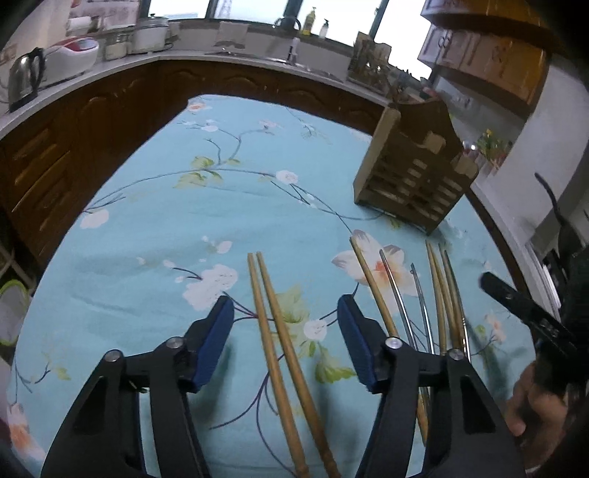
> I'd like the distance from the camera to point [286, 224]. Report lengths in centimetres.
About 23.5 centimetres from the camera.
> I'd like the distance from the camera to point [296, 78]. Report lengths in centimetres.
About 97.5 centimetres from the camera.
> I'd like the distance from the camera to point [168, 87]. Report lengths in centimetres.
About 97.7 centimetres from the camera.
> I'd like the distance from the camera to point [191, 118]. Report lengths in centimetres.
About 35.3 centimetres from the camera.
